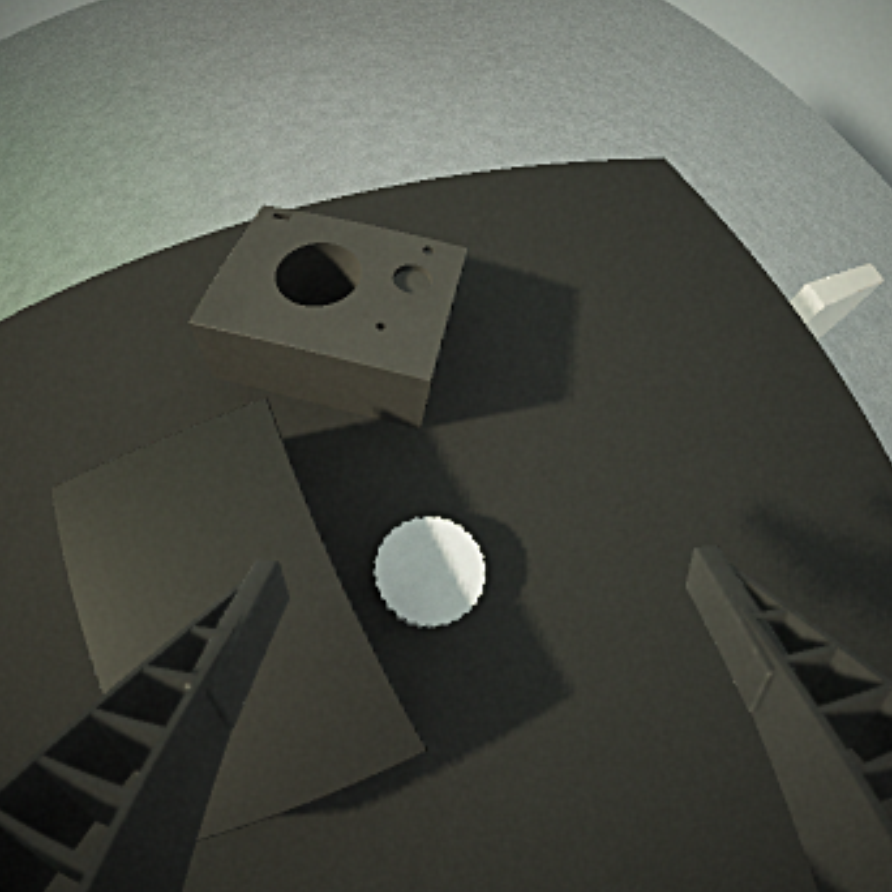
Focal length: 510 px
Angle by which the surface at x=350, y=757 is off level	0°
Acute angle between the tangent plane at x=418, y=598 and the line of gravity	90°
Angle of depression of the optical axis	65°
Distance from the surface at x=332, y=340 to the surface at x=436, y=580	133 mm
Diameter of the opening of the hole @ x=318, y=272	50 mm
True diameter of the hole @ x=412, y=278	22 mm
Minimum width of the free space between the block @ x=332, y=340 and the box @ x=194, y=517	28 mm
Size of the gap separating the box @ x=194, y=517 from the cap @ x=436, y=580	15 mm
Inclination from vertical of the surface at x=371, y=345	90°
